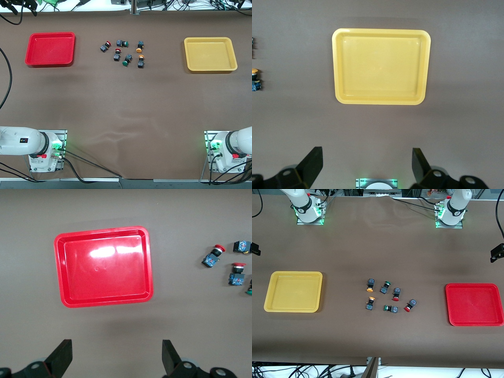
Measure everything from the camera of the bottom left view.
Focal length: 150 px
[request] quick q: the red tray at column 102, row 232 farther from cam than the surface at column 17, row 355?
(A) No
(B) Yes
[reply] (A) No
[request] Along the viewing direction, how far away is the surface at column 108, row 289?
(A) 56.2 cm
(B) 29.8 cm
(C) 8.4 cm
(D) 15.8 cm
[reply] (A) 56.2 cm
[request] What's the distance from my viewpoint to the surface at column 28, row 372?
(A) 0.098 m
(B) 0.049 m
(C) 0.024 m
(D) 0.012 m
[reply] (A) 0.098 m
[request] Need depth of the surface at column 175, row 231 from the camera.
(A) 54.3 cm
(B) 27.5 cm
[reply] (A) 54.3 cm
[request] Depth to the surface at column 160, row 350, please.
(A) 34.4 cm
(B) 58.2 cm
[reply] (B) 58.2 cm
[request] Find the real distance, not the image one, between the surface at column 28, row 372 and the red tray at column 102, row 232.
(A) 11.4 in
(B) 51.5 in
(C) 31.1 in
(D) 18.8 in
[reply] (D) 18.8 in
